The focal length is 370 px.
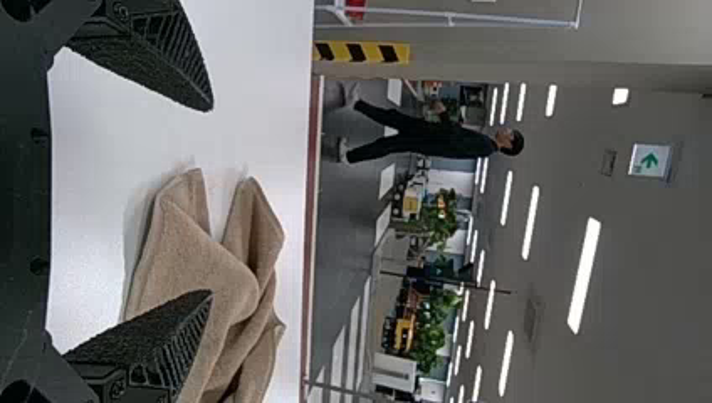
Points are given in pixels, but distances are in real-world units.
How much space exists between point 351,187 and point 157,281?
170.00 inches

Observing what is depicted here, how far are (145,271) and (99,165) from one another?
0.097 meters

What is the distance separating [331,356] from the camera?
4.459m

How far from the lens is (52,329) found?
23.1 centimetres

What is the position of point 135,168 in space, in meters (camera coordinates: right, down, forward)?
(-0.172, -0.024, 0.282)

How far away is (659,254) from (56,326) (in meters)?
3.544

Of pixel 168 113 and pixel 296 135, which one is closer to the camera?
pixel 168 113

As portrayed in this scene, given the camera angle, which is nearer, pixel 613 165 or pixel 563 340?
pixel 613 165

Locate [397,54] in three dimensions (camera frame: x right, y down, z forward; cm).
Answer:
(23.1, -82.2, 204.8)

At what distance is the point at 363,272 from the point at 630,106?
418.7cm

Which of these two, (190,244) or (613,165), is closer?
(190,244)

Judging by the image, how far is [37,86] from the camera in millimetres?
93

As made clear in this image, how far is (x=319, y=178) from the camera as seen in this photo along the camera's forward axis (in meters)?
3.321

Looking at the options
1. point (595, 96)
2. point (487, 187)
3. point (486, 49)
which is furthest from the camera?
point (487, 187)

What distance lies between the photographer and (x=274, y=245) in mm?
454

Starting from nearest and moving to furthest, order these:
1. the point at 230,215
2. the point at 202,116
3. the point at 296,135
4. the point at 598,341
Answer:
1. the point at 202,116
2. the point at 230,215
3. the point at 296,135
4. the point at 598,341

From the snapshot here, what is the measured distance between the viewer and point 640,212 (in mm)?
3033

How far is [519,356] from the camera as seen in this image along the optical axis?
6.014m

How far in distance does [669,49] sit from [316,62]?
1.928m

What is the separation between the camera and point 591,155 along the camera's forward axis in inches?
163.25

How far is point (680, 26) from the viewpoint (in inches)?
67.53

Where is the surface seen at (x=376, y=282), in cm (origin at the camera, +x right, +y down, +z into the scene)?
(41.5, 165.9, 728.2)

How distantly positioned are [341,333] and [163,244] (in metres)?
4.908
